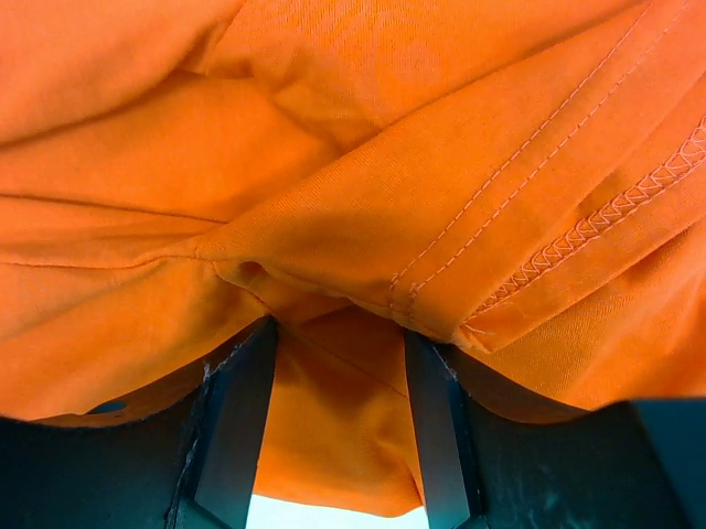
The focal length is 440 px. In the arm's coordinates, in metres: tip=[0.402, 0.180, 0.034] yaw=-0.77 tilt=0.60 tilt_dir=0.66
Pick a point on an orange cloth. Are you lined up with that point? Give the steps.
Orange cloth: at (474, 175)
Going straight down, the gripper lands at: (339, 323)
Gap right in the picture ≈ 0.035 m
Gap up in the picture ≈ 0.050 m
Picture right, in the arm's axes = (cos(yaw), sin(yaw)) = (cos(-0.77), sin(-0.77)) = (0.718, -0.696)
Picture up, in the arm's axes = (-sin(yaw), cos(yaw)) = (0.696, 0.718)
Move = gap right * picture right + gap up * picture up = 0.035 * (0.718, -0.696) + 0.050 * (0.696, 0.718) = (0.060, 0.012) m
Goal = tip + move = (0.402, 0.180) + (0.060, 0.012) = (0.462, 0.192) m
Length of the move = sqrt(0.060^2 + 0.012^2) = 0.061 m
Lined up (within 0.02 m)? 0.061 >= 0.02, so no
